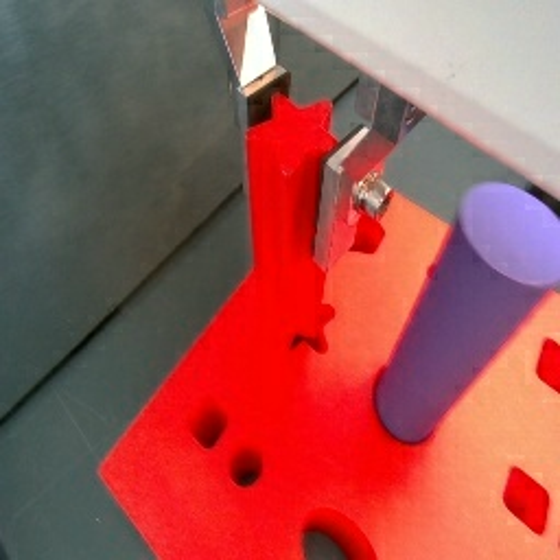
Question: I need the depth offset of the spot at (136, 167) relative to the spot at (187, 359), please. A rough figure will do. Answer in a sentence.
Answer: Behind the spot at (187, 359), at a greater camera distance, sits the spot at (136, 167), by 0.08 meters.

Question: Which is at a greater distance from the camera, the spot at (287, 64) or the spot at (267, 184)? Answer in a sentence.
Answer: In this photo, of the spot at (287, 64) and the spot at (267, 184), the more distant one is the spot at (287, 64).

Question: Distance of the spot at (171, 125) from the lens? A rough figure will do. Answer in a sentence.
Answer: The camera depth at the spot at (171, 125) is 0.28 meters.

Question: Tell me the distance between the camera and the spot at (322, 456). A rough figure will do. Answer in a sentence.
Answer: The distance from the camera to the spot at (322, 456) comes out to 0.17 meters.

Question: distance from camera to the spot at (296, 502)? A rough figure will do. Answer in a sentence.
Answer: The distance from the camera to the spot at (296, 502) is 0.16 meters.

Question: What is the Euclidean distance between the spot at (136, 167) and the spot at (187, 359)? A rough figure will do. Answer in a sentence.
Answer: The direct distance between the spot at (136, 167) and the spot at (187, 359) works out to 0.14 meters.

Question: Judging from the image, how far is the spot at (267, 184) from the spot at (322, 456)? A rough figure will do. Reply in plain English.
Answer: Straight-line distance, the spot at (267, 184) to the spot at (322, 456): 0.11 meters.

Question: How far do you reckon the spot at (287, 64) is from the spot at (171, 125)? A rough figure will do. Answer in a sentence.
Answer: From the spot at (287, 64) to the spot at (171, 125) it is 0.14 meters.

